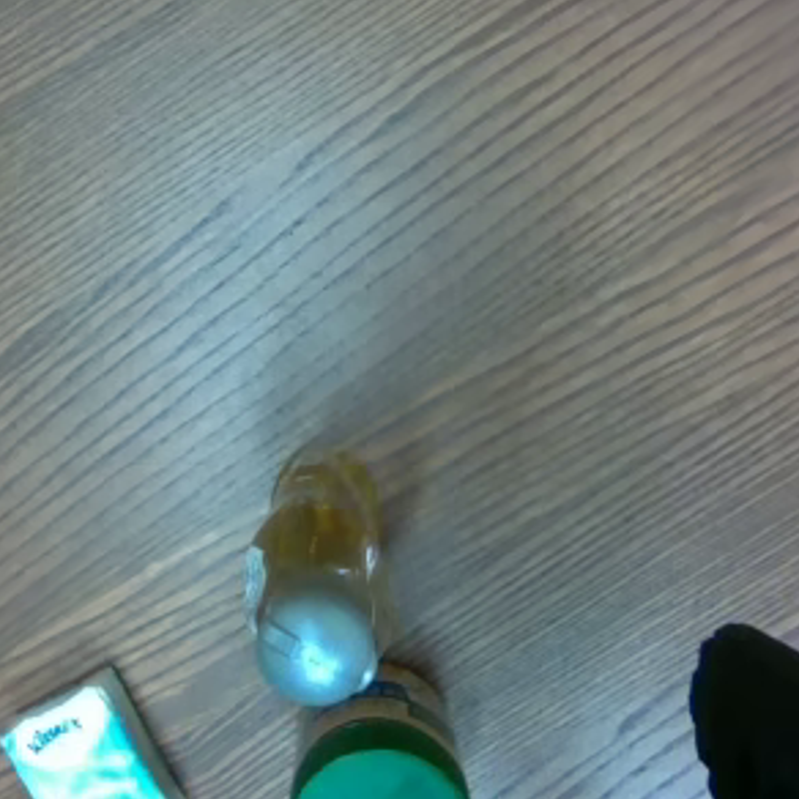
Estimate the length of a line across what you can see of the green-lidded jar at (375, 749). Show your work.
Actual span ≈ 5.6 cm
Edges: (302, 749), (455, 749)
Span in pixels = 455 - 302 = 153 px
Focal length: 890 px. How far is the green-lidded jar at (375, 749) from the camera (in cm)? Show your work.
Distance = focal length * actual span / span in pixels = 890 * 5.6 / 153 = 32.6 cm
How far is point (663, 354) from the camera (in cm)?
37.9
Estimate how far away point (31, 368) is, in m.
0.402
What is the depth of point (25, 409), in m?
0.402
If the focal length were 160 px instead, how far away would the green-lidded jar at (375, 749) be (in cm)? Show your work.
Distance = focal length * actual span / span in pixels = 160 * 5.6 / 153 = 5.9 cm
